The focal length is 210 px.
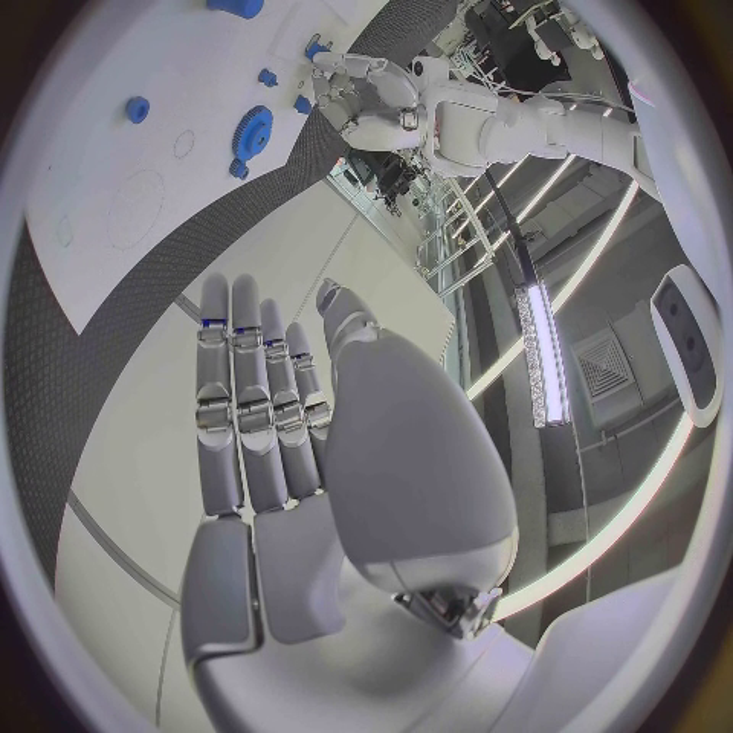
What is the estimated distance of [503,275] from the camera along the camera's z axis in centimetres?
244.6

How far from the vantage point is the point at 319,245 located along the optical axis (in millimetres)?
1092

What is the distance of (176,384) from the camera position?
2.256ft

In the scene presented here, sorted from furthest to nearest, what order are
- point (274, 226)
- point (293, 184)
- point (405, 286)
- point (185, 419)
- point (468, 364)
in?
point (468, 364) → point (405, 286) → point (274, 226) → point (185, 419) → point (293, 184)

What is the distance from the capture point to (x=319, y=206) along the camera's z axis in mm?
1041

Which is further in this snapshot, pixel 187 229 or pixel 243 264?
pixel 243 264

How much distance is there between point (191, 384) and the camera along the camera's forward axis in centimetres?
71.6

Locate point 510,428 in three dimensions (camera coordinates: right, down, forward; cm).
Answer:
(168.8, 55.1, 190.4)

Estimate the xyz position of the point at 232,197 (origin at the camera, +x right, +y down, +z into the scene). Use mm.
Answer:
(-198, -212, 247)

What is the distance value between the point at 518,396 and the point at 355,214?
2243 mm

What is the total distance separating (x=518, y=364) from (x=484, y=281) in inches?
49.43

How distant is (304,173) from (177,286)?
393 millimetres

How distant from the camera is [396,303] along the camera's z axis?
1351 millimetres

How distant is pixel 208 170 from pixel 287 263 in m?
0.937

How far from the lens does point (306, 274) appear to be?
3.571 feet

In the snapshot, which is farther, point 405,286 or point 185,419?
point 405,286

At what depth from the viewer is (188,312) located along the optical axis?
685 mm

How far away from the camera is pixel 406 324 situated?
1414 mm

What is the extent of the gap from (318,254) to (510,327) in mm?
2384

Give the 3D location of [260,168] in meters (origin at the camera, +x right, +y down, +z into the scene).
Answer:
(-0.161, -0.259, 0.256)

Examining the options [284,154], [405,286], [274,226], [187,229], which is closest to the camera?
[187,229]

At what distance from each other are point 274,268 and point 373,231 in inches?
24.60

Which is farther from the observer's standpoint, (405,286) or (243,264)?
(405,286)
